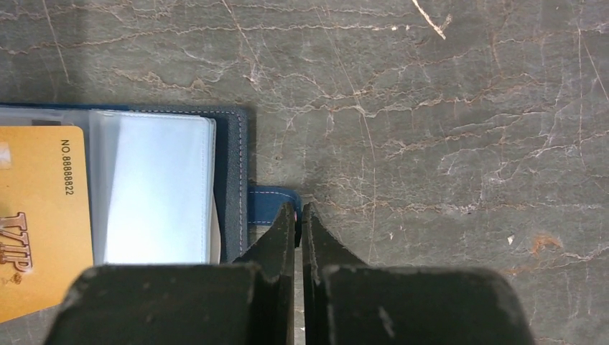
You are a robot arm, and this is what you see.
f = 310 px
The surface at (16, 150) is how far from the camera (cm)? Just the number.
12.5
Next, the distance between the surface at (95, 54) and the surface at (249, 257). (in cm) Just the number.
14.0
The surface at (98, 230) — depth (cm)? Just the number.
15.2
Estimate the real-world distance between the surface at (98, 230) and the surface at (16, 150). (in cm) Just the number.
4.8
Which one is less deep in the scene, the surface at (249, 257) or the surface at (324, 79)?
surface at (249, 257)
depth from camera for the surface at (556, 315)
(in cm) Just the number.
19.2
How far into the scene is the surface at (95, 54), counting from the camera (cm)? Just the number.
15.3
